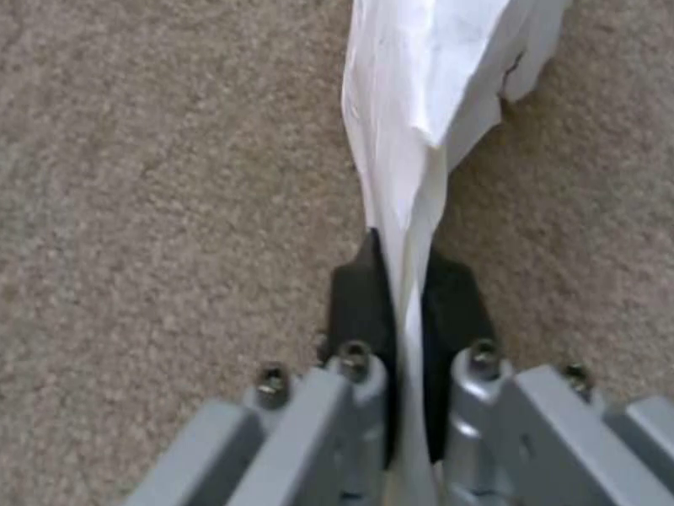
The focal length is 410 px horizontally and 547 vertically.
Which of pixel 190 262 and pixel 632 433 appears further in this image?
pixel 190 262

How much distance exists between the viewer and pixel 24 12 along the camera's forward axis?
0.155m

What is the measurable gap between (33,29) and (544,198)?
7.59 inches

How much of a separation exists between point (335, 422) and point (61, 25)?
155mm

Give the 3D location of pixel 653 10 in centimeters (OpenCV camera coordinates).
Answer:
(13.1, -7.5, 16.3)

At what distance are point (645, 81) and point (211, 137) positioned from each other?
0.170 metres

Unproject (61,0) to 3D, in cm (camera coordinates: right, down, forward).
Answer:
(-10.1, -7.0, 15.6)

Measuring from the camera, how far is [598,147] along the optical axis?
0.503ft

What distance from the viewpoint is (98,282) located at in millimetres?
141

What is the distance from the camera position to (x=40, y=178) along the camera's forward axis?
0.479ft

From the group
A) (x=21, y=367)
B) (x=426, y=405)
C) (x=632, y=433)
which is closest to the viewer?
(x=632, y=433)

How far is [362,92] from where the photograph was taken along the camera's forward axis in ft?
0.411

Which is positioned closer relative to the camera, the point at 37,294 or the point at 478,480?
the point at 478,480

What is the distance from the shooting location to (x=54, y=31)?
6.07 inches

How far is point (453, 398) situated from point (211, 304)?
8.7 centimetres

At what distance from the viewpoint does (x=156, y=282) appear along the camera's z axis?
0.142 m

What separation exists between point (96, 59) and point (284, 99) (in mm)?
69

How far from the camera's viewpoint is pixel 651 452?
6.5 centimetres

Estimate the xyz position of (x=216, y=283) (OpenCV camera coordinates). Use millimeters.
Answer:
(-41, 8, 142)

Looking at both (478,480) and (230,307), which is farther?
(230,307)

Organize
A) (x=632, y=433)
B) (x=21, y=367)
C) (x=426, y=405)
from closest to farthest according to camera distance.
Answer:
(x=632, y=433) → (x=426, y=405) → (x=21, y=367)

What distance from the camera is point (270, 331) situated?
140 millimetres

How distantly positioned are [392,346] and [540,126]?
103 millimetres
